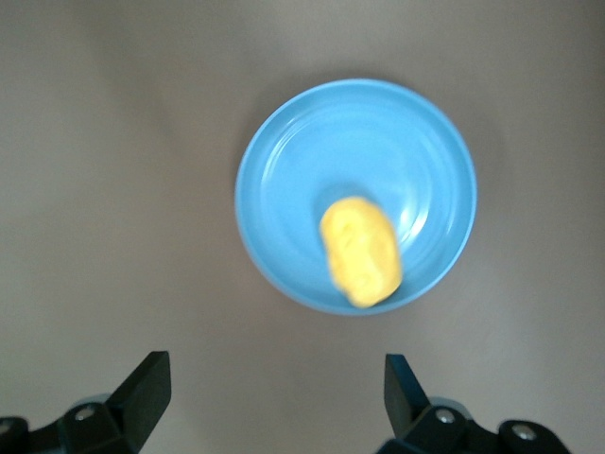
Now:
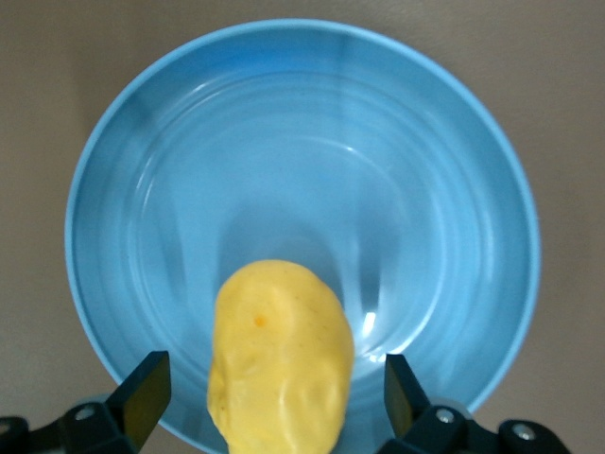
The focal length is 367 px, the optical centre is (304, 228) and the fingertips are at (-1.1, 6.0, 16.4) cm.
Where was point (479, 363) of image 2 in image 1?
[461, 224]
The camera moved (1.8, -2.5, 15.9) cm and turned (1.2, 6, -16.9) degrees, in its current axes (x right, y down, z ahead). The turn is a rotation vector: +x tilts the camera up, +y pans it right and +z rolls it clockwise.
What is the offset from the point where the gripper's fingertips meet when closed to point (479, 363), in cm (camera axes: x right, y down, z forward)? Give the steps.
Match in image 1: (461, 224)
Lens distortion: small
Without the rotation = (461, 224) rotated by (-1.2, -6, 16.9) degrees = (412, 270)
Disparity in y = 270 - 363 = -93 px
Pixels from centre = 270 - 228 = 42 px
Depth = (focal length * move down - pixels from centre * move ahead) / disparity = (367 * (-2.5) - 42 * 15.9) / (-93) = (-917.5 - 667.8) / (-93) = -1585.3 / (-93) = 17.0 cm
Right of the camera = (x - centre x) * depth / focal length = (479 - 304) * 17.0 / 367 = 8.1 cm
Down from the camera = (y - centre y) * depth / focal length = (363 - 228) * 17.0 / 367 = 6.3 cm
Offset = (right, down, depth) - fingertips = (8.1, 6.3, 17.0) - (-1.1, 6.0, 16.4) = (9.2, 0.3, 0.6) cm
Between the fingers? no
